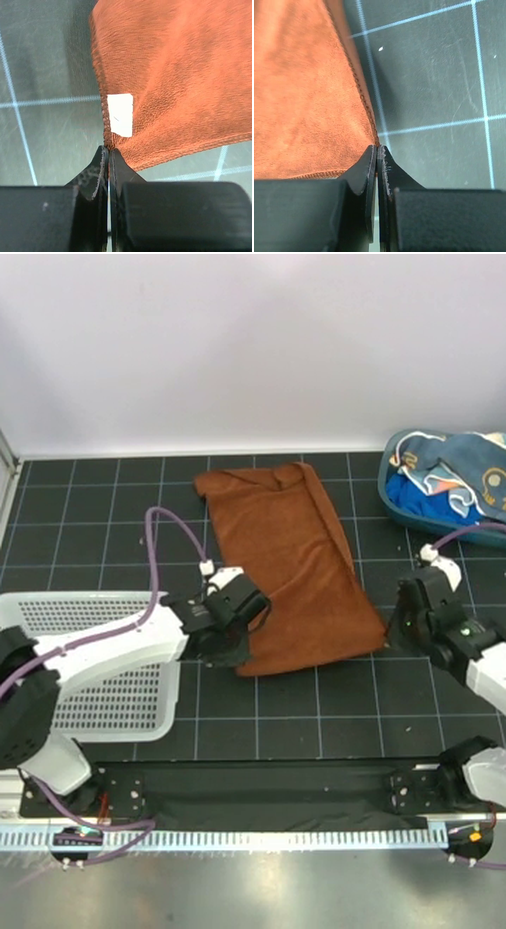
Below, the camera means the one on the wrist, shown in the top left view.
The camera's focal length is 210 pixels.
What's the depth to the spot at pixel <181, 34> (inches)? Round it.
7

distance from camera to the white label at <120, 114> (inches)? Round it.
6

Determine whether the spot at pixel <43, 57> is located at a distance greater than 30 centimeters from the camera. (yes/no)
no

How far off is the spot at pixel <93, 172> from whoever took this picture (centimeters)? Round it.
10

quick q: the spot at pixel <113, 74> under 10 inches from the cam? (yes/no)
yes

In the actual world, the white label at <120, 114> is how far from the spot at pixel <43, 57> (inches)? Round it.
3

